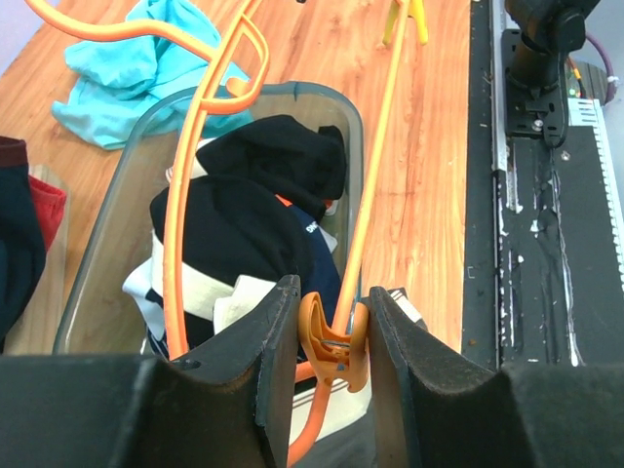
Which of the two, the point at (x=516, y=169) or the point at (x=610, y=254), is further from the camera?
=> the point at (x=516, y=169)
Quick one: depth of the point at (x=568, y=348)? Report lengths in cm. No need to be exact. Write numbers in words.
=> thirty-seven centimetres
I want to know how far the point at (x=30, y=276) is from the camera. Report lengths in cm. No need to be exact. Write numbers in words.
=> thirty-nine centimetres
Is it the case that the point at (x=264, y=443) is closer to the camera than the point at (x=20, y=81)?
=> yes
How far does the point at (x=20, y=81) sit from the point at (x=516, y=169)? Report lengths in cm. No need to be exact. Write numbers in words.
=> seventy-three centimetres
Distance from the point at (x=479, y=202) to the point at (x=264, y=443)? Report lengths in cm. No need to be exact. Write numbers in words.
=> forty-five centimetres
